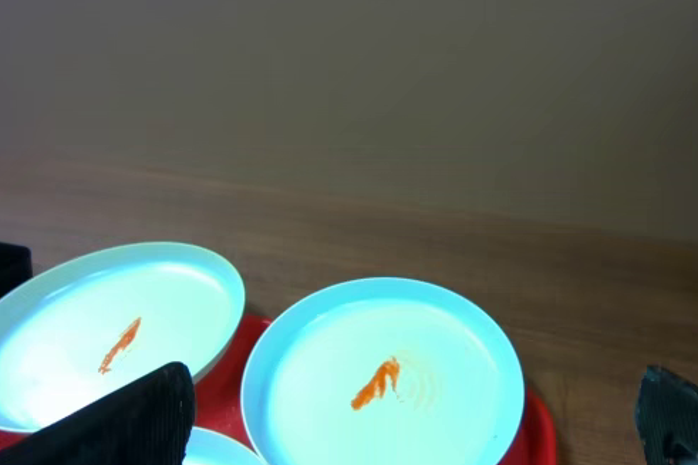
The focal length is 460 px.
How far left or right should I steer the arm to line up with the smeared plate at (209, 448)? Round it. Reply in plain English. The lateral offset of the smeared plate at (209, 448) from the gripper fingertips is 0.12 metres left.
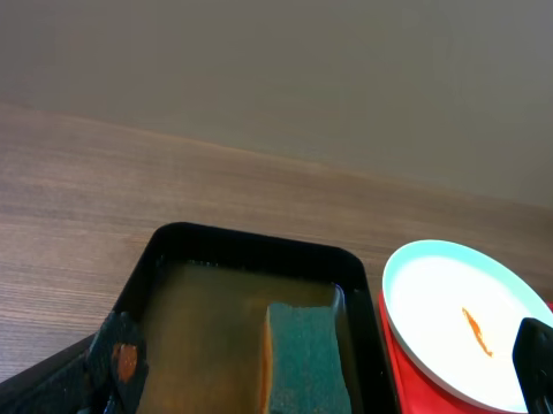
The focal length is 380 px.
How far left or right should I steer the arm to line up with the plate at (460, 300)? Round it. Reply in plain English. The lateral offset of the plate at (460, 300) from the gripper fingertips is 0.13 metres right.
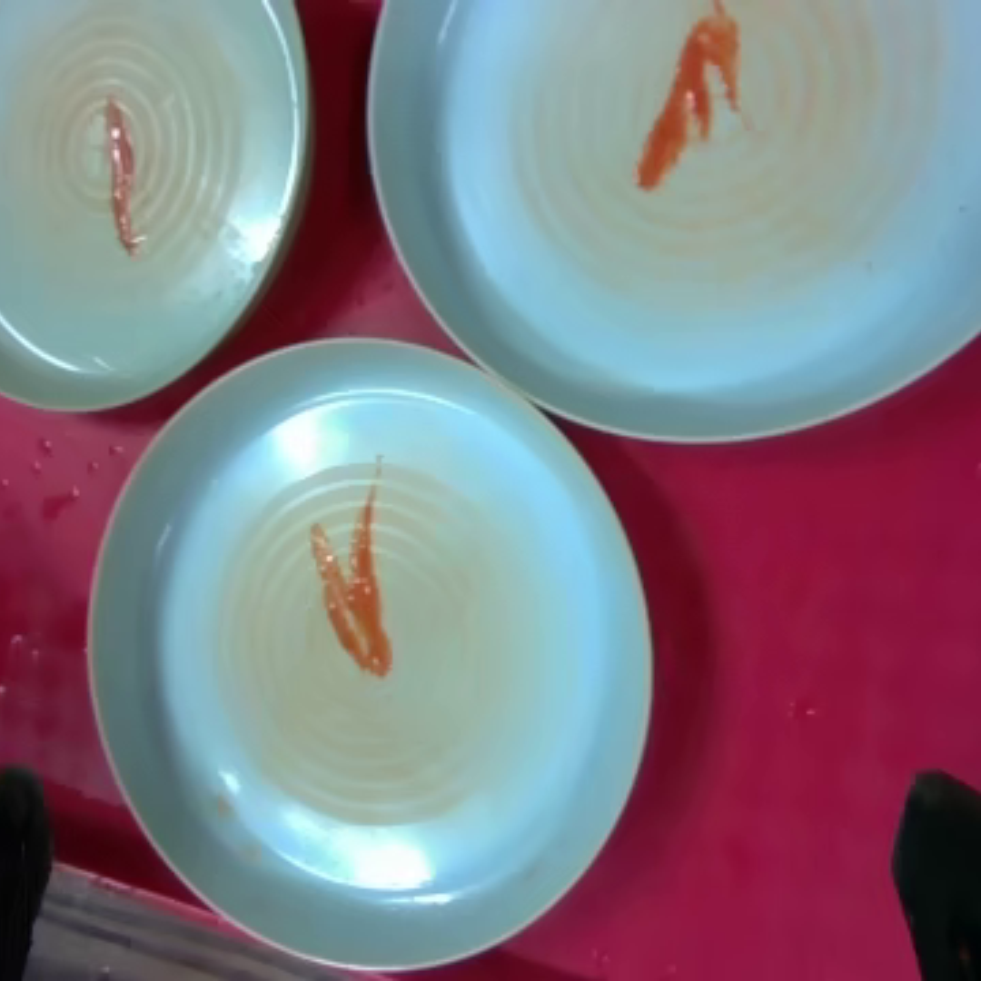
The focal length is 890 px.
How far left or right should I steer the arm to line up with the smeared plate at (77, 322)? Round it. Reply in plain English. The lateral offset of the smeared plate at (77, 322) from the gripper fingertips is 0.14 metres left.
